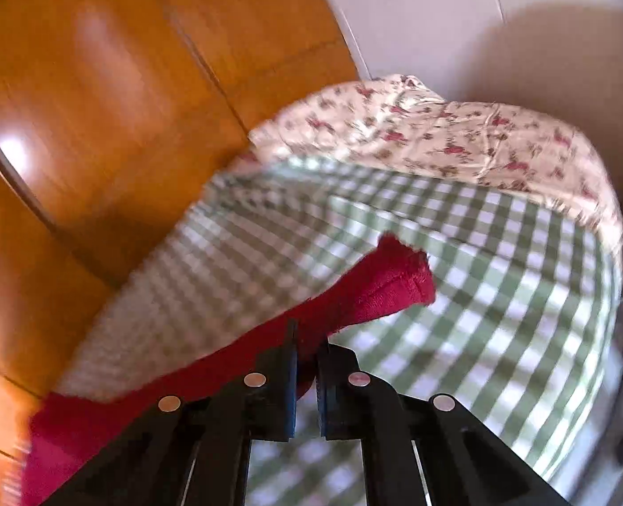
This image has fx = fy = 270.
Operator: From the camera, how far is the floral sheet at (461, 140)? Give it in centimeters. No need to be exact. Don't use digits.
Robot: thirty-three centimetres
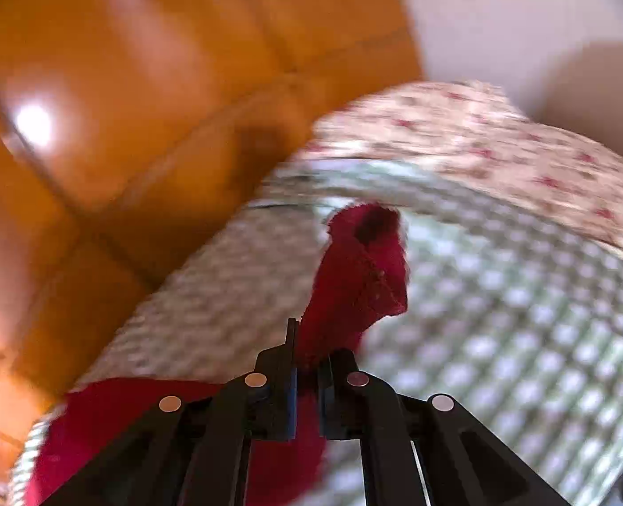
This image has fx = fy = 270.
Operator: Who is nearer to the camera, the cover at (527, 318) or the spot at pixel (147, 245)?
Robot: the cover at (527, 318)
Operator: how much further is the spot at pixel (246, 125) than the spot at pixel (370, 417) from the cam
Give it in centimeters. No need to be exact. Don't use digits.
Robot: thirty-four centimetres
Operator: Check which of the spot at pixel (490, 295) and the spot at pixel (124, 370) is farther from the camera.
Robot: the spot at pixel (124, 370)
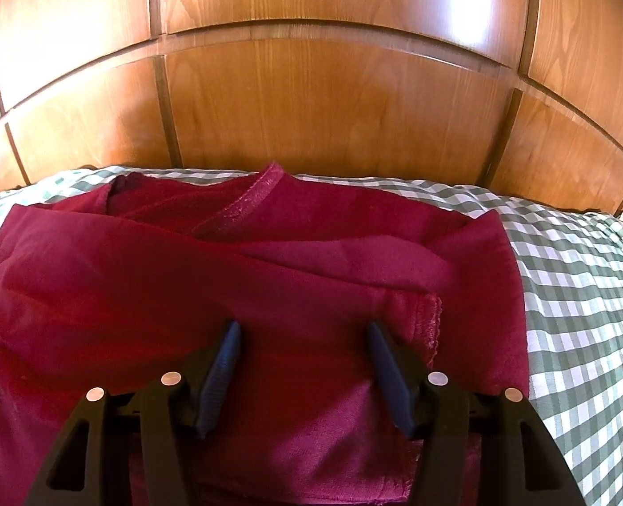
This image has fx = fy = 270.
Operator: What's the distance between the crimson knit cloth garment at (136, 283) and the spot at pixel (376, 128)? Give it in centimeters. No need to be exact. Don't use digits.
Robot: twenty-six centimetres
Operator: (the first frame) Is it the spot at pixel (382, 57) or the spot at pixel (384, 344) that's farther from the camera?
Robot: the spot at pixel (382, 57)
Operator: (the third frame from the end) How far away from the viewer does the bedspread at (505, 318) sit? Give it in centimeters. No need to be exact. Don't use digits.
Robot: sixteen centimetres
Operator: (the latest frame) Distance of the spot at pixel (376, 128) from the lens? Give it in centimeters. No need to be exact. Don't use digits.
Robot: twenty-six centimetres
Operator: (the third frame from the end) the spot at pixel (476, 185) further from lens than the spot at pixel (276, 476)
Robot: yes
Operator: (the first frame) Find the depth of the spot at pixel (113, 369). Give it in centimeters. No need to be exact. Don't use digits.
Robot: thirty-one centimetres
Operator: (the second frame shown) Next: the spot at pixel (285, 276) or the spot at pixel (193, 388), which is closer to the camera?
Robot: the spot at pixel (193, 388)
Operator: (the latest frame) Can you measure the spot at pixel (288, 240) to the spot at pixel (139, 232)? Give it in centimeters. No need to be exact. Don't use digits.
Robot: eight centimetres
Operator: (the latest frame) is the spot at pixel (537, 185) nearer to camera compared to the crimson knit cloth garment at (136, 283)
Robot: no
